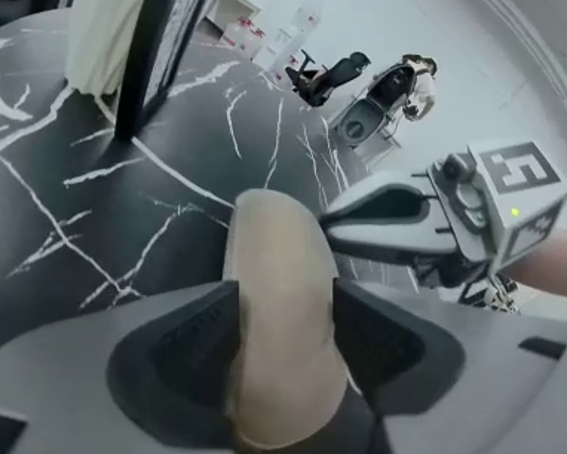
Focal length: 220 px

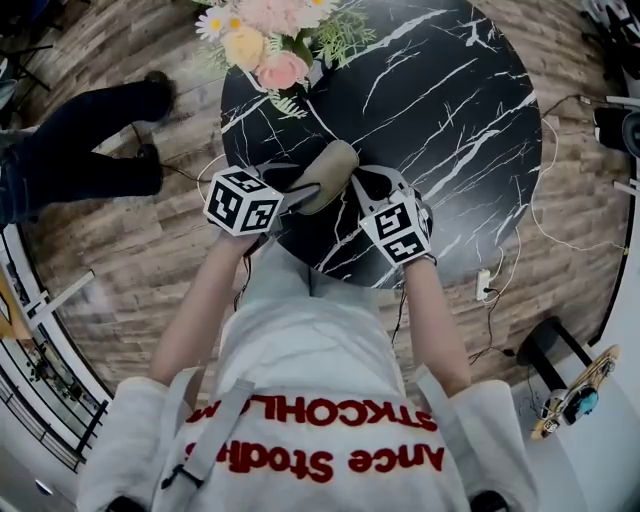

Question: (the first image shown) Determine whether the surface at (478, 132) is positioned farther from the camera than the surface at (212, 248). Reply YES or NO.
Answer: YES

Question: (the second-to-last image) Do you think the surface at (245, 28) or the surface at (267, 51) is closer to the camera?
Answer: the surface at (245, 28)

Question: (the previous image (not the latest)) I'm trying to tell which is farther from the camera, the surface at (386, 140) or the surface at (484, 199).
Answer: the surface at (386, 140)

